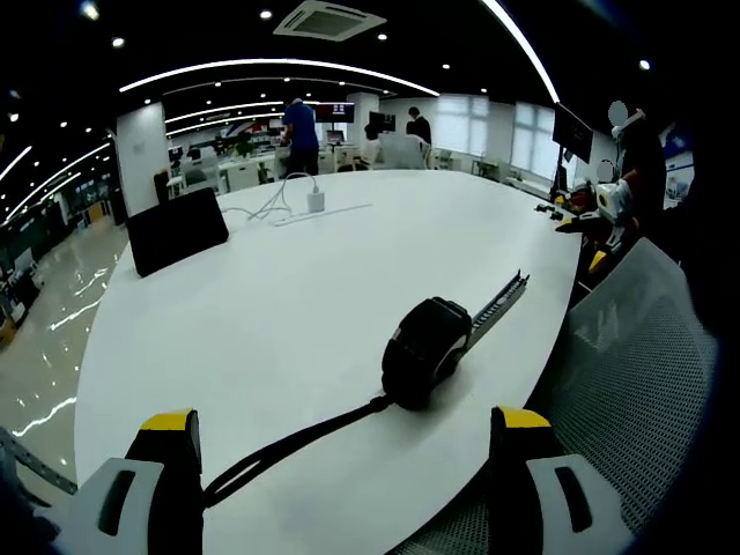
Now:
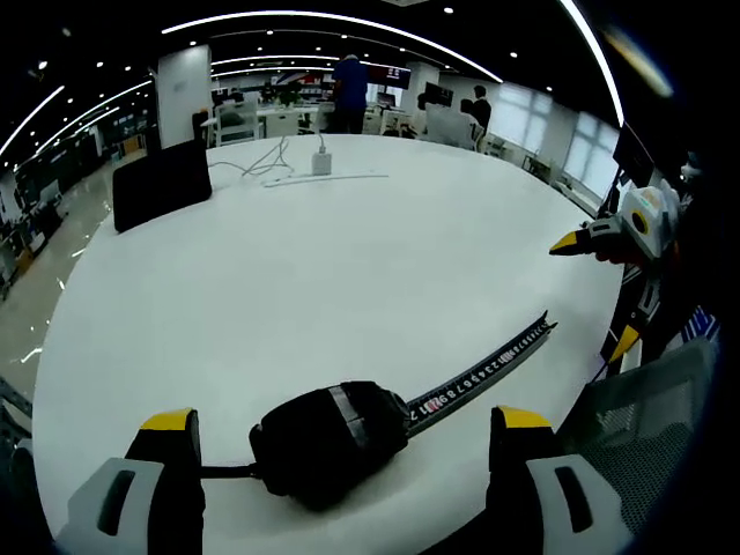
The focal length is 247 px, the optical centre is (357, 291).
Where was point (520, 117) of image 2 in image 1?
[461, 125]
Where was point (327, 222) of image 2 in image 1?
[342, 244]
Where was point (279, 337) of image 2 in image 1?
[348, 319]
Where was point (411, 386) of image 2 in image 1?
hidden
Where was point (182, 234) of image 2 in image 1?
[217, 270]
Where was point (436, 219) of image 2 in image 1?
[420, 229]
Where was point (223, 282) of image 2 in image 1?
[282, 295]
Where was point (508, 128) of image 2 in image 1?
[451, 139]
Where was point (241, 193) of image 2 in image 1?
[254, 233]
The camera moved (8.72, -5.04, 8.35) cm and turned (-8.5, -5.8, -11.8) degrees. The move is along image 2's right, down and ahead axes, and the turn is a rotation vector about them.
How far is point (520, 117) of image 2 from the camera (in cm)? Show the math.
Match in image 1: (461, 125)
Lens distortion: too large to triangulate
Depth ≈ 302.1 cm
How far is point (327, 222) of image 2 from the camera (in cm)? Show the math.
Match in image 1: (342, 244)
Lens distortion: small
Without the rotation = (342, 244) rotated by (8.5, 5.8, 11.8) degrees = (381, 205)
Shift in x = 381 − 327 = 54 px
Pixels from centre = 381 − 357 = 24 px
Depth = (focal length × move right − pixels from centre × move ahead) ÷ shift = (247 × 8.72 − 24 × 8.35) ÷ 54 = (2153.84 − 200.4) ÷ 54 = 1953.44 ÷ 54 = 36.2 cm
